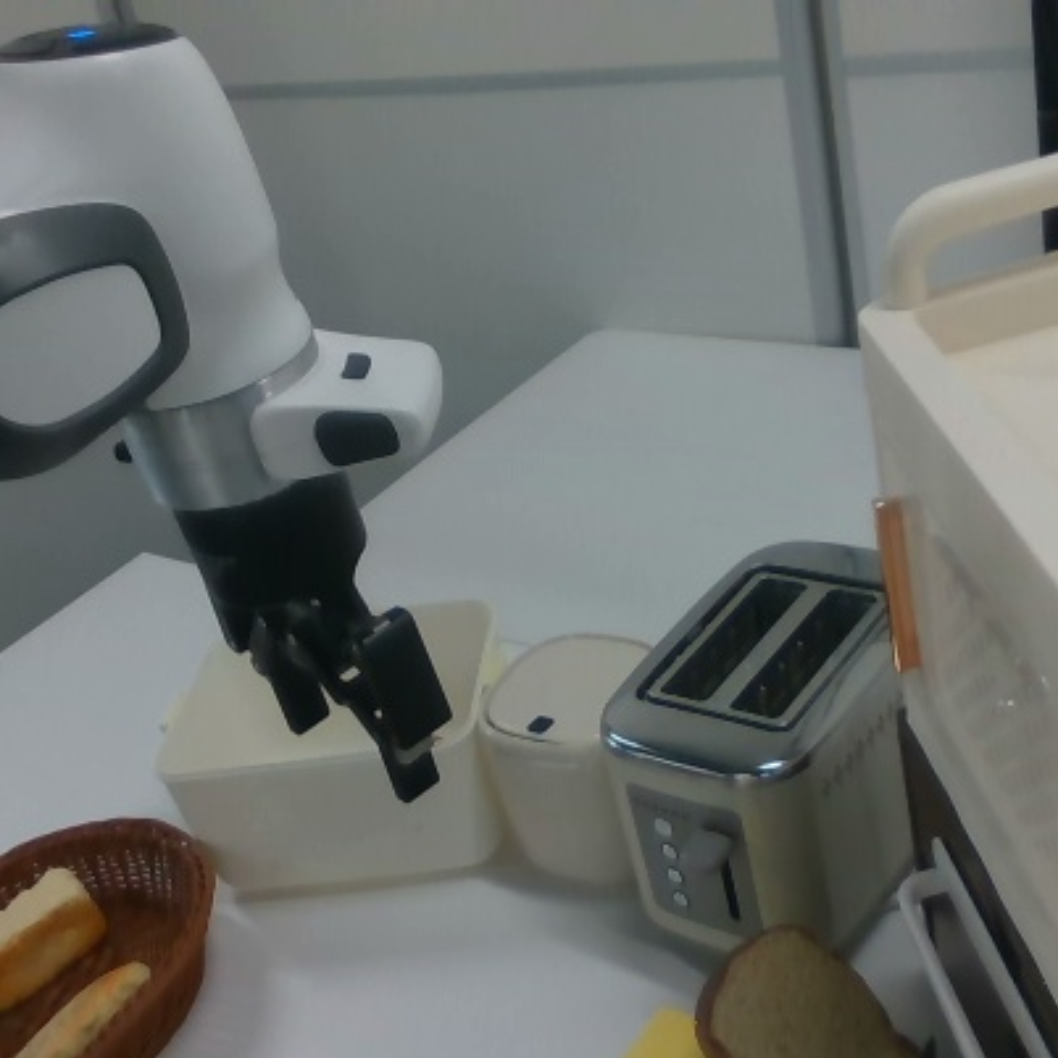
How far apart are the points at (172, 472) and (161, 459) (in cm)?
0.7
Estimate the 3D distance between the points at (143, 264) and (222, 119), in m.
0.07
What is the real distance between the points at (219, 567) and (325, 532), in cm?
4.6
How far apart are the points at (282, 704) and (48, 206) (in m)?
0.30
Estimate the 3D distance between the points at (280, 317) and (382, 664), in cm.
14.9
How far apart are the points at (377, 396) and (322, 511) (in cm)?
6.4
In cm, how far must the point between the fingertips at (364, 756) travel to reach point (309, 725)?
4.3
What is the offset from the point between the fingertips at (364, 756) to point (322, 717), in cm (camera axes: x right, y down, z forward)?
-2.5, -1.7, 3.1
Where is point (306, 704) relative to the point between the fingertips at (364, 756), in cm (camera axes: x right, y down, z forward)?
-3.1, -2.4, 2.2
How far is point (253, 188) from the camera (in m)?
0.61
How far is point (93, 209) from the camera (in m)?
0.56
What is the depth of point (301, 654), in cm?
70.2
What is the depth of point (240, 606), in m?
0.68
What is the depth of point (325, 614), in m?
0.69
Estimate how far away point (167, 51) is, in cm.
56.8
